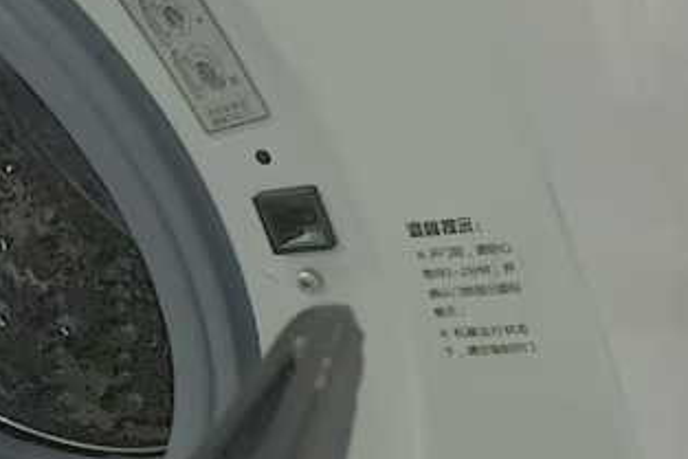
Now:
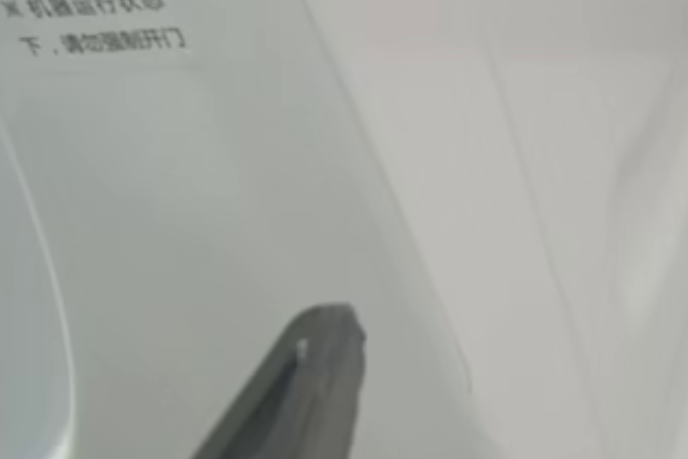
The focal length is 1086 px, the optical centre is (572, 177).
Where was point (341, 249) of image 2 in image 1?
out of view
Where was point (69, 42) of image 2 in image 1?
[471, 350]
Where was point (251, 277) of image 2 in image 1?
out of view
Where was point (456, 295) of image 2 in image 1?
out of view
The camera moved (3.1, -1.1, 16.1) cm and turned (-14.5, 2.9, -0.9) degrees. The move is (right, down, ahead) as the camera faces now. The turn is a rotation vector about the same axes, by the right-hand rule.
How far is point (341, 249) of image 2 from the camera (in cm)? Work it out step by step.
Match in image 1: out of view, so can't triangulate
Depth by eye ~ 18.7 cm
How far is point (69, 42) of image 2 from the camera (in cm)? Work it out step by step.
Match in image 1: (471, 350)
Lens distortion: small
Without the rotation = (471, 350) rotated by (14.5, -2.9, 0.9) degrees = (415, 72)
Shift in x = 415 - 69 = 346 px
Pixels from centre = 415 - 572 = -157 px
Depth = (focal length * move right - pixels from centre * move ahead) / shift = (1086 * 3.1 - (-157) * 16.1) / 346 = (3366.6 - (-2527.7)) / 346 = 5894.3 / 346 = 17.0 cm
